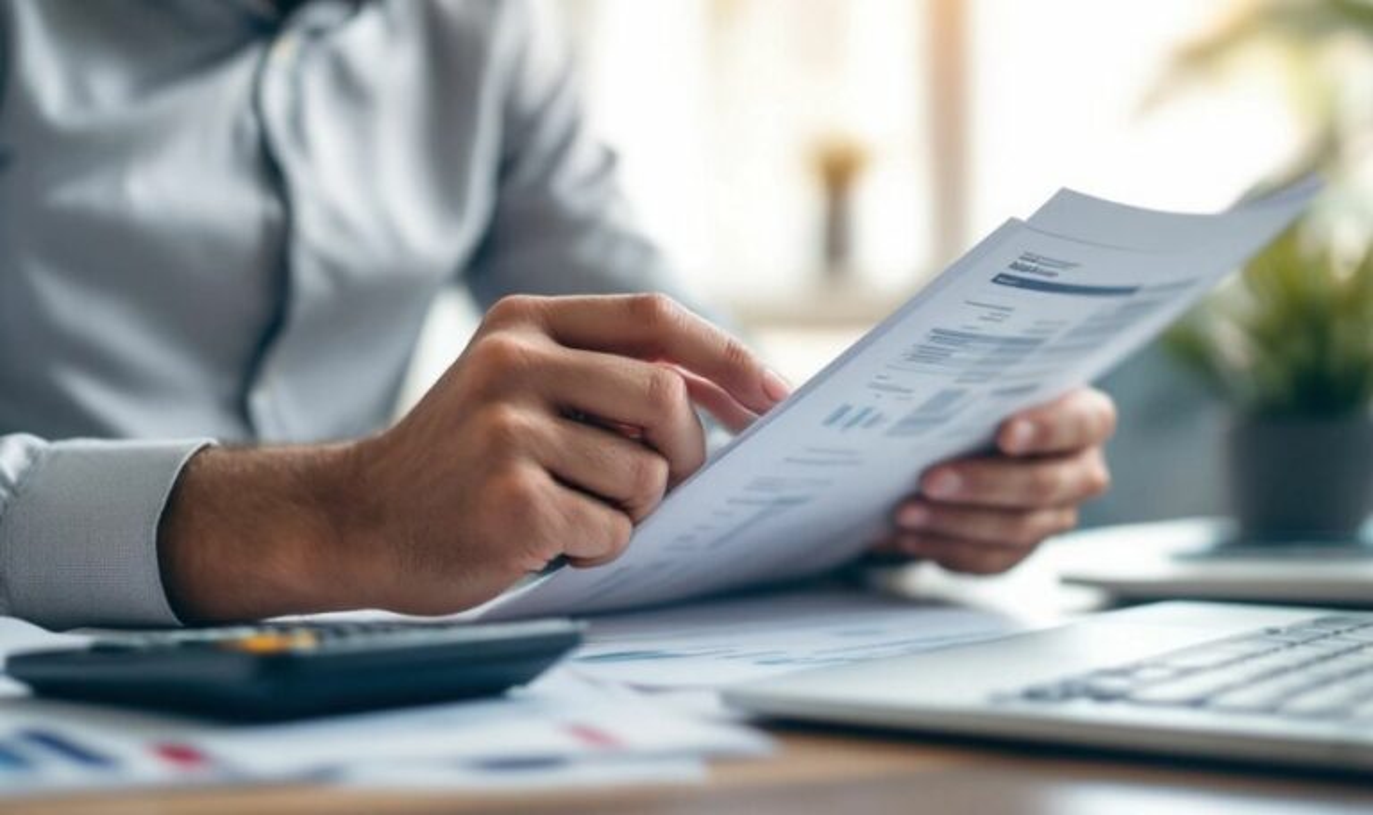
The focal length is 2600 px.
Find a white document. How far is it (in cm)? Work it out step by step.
Location: (918, 397)
Opposite edges: (481, 612), (1311, 183)
Apparent span = sqrt((1311 - 481)^2 + (612 - 183)^2) = 934 px
Physical span: about 29.0 cm
Depth = focal length * physical span / apparent span = 2600 * 29.0 / 934 = 80.7 cm
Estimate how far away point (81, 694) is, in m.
0.653
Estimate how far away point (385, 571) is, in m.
0.765
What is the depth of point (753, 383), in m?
0.781
